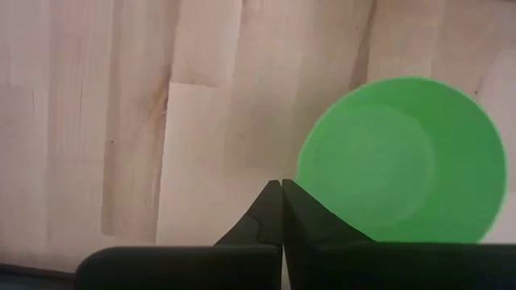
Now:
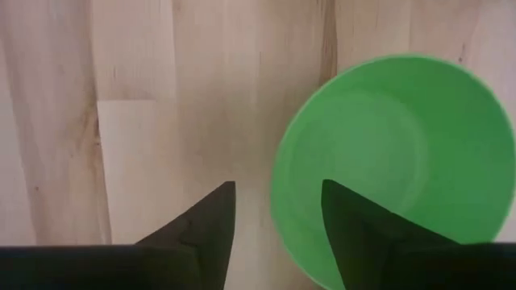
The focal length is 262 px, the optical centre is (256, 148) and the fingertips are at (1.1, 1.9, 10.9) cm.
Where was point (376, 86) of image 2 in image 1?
[395, 101]
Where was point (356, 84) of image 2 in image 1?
[379, 97]
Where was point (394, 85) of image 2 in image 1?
[411, 103]
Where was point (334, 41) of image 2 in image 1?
[366, 61]
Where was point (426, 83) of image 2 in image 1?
[437, 104]
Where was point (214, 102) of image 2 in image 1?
[261, 97]
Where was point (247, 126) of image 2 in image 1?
[284, 119]
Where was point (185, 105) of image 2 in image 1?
[237, 96]
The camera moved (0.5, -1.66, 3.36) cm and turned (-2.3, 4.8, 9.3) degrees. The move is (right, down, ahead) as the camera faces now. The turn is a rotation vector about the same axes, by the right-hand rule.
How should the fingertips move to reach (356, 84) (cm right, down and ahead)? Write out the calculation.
Same point in image 1: (379, 97)
Lens distortion: small
Without the rotation = (379, 97) rotated by (2.3, -4.8, -9.3) degrees = (344, 71)
Parallax in y = 71 - 84 = -13 px
Pixels from centre = 71 - 148 = -77 px
Depth = (focal length · move down - pixels from centre · move ahead) / parallax = (262 · (-1.66) - (-77) · 3.36) / (-13) = (-434.92 - (-258.72)) / (-13) = -176.2 / (-13) = 13.6 cm
Right of the camera = (x - centre x) · depth / focal length = (356 - 256) · 13.6 / 262 = 5.2 cm
Down from the camera = (y - centre y) · depth / focal length = (84 - 148) · 13.6 / 262 = -3.3 cm
From the fingertips = (right, down, depth) - fingertips = (5.2, -3.3, 13.6) - (1.1, 1.9, 10.9) = (4.1, -5.2, 2.7) cm
Between the fingers? no
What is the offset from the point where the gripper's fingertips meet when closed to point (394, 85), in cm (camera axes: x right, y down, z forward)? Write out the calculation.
Same point in image 1: (411, 103)
Lens distortion: small
Without the rotation = (411, 103) rotated by (2.3, -4.8, -9.3) degrees = (374, 72)
Parallax in x = 374 - 394 = -20 px
Pixels from centre = 374 - 256 = 118 px
Depth = (focal length · move right - pixels from centre · move ahead) / parallax = (262 · 0.5 - 118 · 3.36) / (-20) = (131 - 396.48) / (-20) = -265.48 / (-20) = 13.3 cm
Right of the camera = (x - centre x) · depth / focal length = (394 - 256) · 13.3 / 262 = 7.0 cm
Down from the camera = (y - centre y) · depth / focal length = (85 - 148) · 13.3 / 262 = -3.2 cm
From the fingertips = (right, down, depth) - fingertips = (7.0, -3.2, 13.3) - (1.1, 1.9, 10.9) = (5.9, -5.1, 2.4) cm
Between the fingers? no
